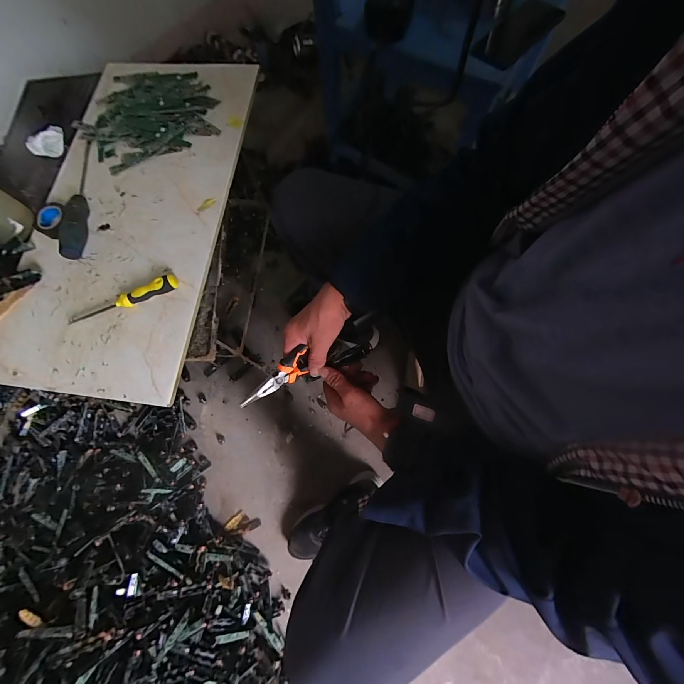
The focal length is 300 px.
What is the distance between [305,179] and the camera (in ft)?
1.432

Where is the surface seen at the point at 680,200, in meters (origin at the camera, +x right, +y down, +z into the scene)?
(0.181, -0.075, 0.159)

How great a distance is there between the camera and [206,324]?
0.413m

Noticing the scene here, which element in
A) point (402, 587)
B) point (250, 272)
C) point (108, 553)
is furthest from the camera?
point (250, 272)

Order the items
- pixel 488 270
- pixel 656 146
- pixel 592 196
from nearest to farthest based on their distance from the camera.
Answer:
1. pixel 656 146
2. pixel 592 196
3. pixel 488 270

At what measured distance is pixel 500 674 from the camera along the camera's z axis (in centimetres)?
60.8

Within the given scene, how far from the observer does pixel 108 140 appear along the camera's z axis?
49.6cm

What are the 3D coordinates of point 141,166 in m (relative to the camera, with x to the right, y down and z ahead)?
(-0.326, -0.285, 0.483)

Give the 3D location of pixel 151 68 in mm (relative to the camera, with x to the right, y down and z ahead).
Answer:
(-340, -488, 530)

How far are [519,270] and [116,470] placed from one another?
96.6 centimetres

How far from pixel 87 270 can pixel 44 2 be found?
990 mm

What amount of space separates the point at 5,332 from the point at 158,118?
1.305ft

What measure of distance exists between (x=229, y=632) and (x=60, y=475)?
55.4cm

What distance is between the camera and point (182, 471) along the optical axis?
2.445ft

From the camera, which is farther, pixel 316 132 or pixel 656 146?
pixel 316 132

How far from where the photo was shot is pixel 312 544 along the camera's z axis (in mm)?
657

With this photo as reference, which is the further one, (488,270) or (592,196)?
(488,270)

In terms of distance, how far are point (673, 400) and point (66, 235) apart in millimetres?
650

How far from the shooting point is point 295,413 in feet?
2.563

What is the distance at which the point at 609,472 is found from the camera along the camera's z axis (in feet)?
0.654

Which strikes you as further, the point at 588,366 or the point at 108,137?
the point at 108,137

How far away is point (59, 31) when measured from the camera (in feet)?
2.773

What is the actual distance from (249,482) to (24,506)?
547 millimetres
